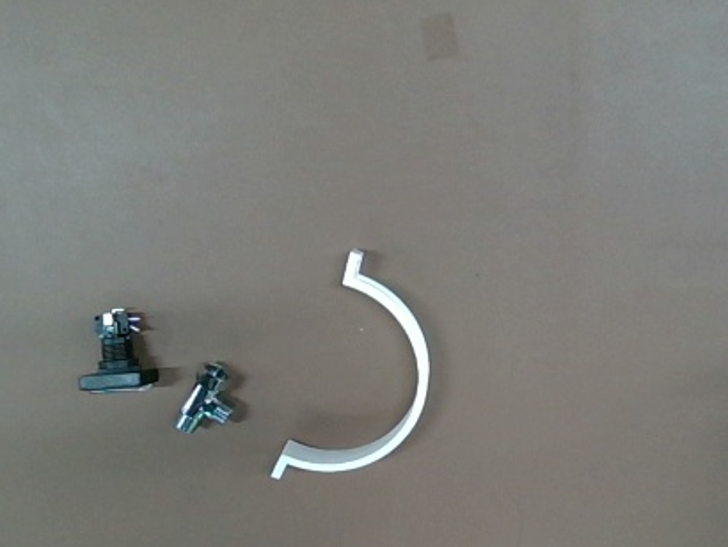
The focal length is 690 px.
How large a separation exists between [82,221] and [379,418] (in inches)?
10.97

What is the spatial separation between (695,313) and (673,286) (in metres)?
0.027

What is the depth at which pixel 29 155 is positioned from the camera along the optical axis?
557 mm

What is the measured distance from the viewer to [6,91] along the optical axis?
552 mm

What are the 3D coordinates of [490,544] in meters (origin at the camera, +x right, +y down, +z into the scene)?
(0.106, 0.226, 0.553)

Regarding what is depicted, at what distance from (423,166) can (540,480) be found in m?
0.267

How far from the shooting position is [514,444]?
538 millimetres

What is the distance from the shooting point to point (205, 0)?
1.716 feet

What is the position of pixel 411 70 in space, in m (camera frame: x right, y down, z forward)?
(0.035, -0.147, 0.510)

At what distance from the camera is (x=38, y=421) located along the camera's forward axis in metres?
0.589

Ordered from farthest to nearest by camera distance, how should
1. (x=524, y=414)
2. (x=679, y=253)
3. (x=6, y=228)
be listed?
(x=6, y=228)
(x=524, y=414)
(x=679, y=253)

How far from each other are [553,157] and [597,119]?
1.61 inches

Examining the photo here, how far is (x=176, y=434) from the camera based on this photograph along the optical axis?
57.4 centimetres

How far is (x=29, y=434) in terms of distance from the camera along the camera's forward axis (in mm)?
592

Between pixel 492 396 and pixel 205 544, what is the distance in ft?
0.913

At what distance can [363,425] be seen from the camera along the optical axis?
1.812ft

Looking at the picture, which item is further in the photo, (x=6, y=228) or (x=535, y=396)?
(x=6, y=228)

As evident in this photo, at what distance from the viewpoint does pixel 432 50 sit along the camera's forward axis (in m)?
0.506

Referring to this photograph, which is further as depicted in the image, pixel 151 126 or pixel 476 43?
pixel 151 126

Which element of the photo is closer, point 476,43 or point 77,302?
point 476,43

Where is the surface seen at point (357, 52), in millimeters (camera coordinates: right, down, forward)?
(-3, -159, 513)

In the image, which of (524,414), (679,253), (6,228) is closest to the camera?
(679,253)

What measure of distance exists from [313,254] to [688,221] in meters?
0.283
